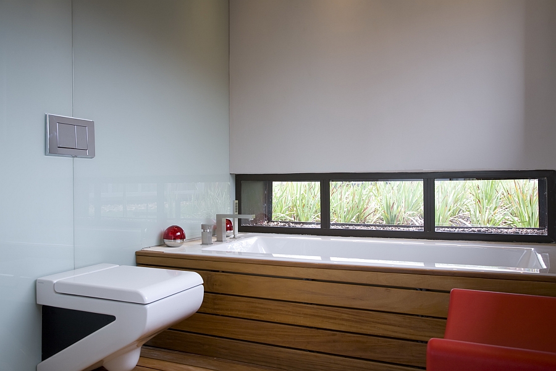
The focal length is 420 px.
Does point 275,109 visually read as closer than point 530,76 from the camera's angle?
No

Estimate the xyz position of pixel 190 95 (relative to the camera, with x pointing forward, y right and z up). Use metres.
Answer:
(3.03, -0.63, 0.65)

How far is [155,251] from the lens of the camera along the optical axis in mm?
2490

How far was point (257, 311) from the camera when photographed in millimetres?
2221

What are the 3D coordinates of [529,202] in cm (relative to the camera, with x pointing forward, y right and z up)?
(275, 166, -11)

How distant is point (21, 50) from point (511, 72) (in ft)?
9.12

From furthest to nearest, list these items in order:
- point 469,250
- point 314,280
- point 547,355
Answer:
point 469,250 > point 314,280 > point 547,355

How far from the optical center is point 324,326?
6.82ft

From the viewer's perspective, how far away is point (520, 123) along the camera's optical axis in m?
2.68

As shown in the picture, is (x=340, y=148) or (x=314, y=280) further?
(x=340, y=148)

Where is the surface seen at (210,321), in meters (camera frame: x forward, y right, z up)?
(2.35, -0.38, -0.77)

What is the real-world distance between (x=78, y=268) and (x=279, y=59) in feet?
7.06

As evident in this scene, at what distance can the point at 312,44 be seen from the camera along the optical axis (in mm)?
3230

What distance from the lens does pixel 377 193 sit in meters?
3.14

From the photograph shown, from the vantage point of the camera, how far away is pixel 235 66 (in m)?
3.51

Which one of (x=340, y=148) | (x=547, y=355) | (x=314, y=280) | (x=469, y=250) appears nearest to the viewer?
(x=547, y=355)

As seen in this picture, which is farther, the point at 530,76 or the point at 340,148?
the point at 340,148

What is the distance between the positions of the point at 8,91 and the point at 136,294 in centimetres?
104

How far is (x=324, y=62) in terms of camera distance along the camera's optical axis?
10.5 feet

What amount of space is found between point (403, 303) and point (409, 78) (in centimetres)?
168

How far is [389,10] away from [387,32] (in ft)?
0.50

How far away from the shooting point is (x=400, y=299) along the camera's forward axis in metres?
1.94

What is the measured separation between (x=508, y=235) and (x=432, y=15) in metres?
1.57
